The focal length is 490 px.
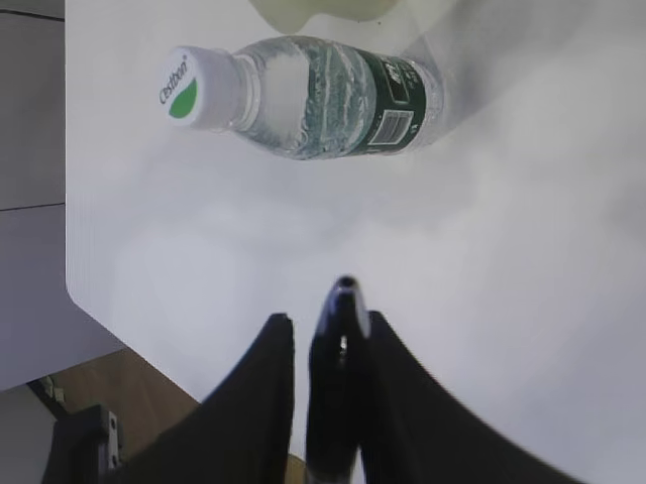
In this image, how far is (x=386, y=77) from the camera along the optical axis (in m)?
0.255

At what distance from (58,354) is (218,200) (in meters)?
1.080

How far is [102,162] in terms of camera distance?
1.986 ft

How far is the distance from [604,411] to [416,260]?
136 millimetres

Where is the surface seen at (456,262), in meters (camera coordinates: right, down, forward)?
(0.085, 0.026, 0.320)

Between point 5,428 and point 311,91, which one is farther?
point 5,428

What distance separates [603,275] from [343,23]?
232mm

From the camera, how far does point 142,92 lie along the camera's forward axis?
528 mm

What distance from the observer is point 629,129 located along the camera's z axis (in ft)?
0.820

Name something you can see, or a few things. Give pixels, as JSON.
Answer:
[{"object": "water bottle", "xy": [323, 96]}, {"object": "plate", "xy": [304, 11]}]

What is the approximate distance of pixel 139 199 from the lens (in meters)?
0.561

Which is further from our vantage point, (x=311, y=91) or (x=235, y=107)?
(x=311, y=91)

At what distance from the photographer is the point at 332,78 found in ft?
0.733

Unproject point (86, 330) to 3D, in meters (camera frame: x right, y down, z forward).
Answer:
(-0.641, 0.289, 1.342)

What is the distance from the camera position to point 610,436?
27.4 centimetres

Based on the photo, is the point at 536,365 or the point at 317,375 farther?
the point at 536,365

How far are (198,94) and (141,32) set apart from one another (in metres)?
0.391

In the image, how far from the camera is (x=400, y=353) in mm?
95
